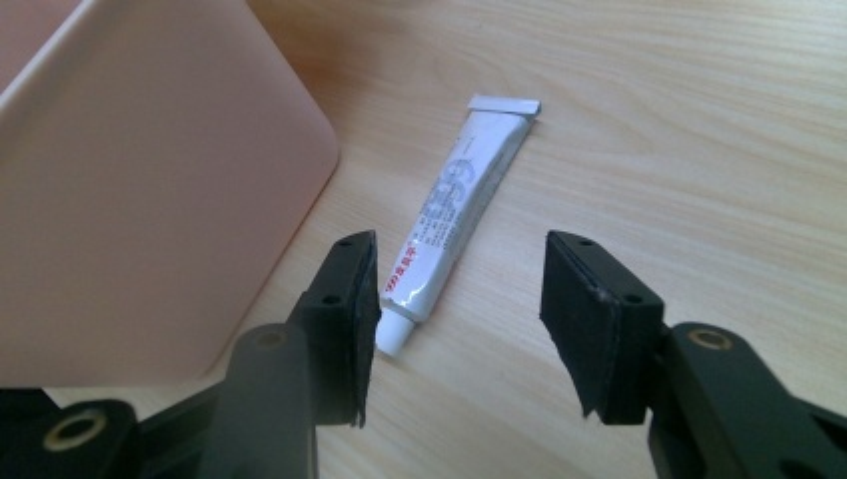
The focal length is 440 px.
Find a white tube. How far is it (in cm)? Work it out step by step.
Location: (450, 226)
Opposite edges: (382, 352), (509, 98)
Span in the image = sqrt((509 - 382)^2 + (352 - 98)^2) = 284 px
Physical span: about 12.6 cm
Distance from the camera = focal length * physical span / span in the image = 440 * 12.6 / 284 = 19.5 cm
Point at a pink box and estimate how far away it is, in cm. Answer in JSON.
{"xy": [140, 188], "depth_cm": 13.6}
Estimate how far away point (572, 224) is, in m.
0.18
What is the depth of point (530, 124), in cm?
20.1
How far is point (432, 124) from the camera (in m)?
0.22
